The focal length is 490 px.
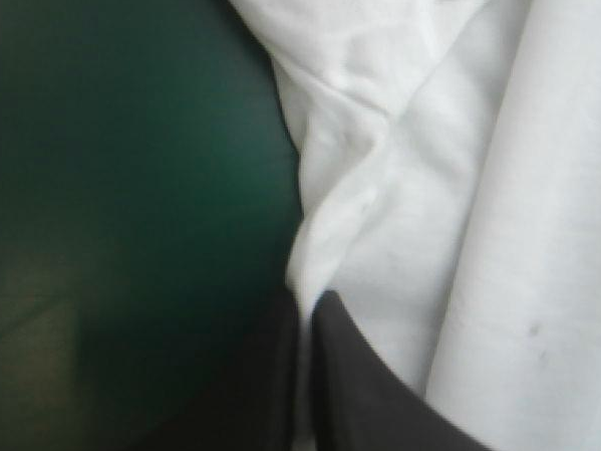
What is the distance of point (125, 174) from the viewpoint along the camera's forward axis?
0.405 feet

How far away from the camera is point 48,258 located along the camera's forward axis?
0.400ft

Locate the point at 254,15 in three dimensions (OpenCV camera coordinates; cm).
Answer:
(-1.1, -4.9, 11.4)

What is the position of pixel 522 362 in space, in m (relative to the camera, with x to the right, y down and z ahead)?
(0.059, 0.036, 0.136)

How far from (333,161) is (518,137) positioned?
0.052 m

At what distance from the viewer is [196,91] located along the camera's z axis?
124 mm

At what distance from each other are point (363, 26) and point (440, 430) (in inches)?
3.54

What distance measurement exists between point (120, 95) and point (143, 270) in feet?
0.143

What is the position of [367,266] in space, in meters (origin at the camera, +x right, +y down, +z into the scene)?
(0.017, 0.010, 0.127)

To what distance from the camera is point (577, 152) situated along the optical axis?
13.6 cm

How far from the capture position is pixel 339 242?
0.122 m

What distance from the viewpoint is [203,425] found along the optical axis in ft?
0.222

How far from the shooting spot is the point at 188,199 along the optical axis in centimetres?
12.5

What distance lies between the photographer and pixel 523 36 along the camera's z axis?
0.132m

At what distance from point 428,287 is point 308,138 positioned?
0.051 m

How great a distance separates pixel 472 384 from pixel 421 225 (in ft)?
0.143

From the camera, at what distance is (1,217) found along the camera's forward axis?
0.119 m

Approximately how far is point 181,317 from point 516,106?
0.342ft
